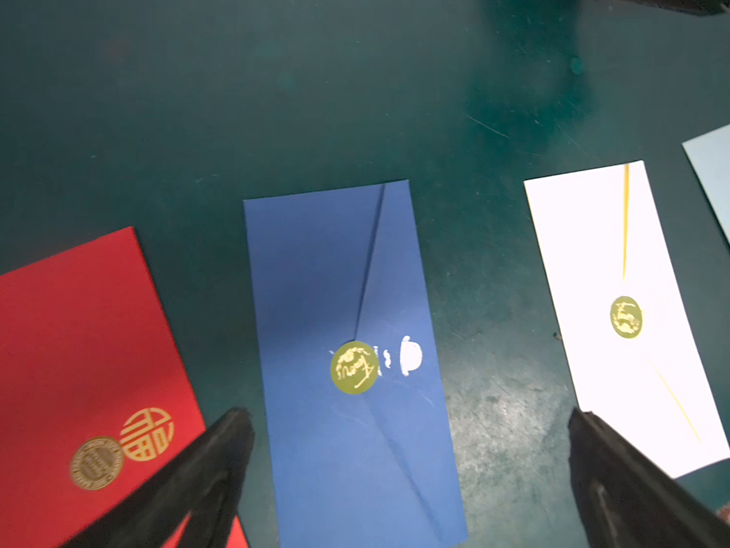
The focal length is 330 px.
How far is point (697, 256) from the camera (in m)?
0.27
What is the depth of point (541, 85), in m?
0.27
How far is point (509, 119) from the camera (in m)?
0.26
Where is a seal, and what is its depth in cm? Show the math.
Location: (354, 368)
Edges: (331, 366), (379, 369)
Size in pixels = √((379 - 331)² + (369 - 366)²) = 48 px
Real size ≈ 3.0 cm
Distance from the camera = focal length · real size / size in pixels = 330 · 3.0 / 48 = 20.6 cm
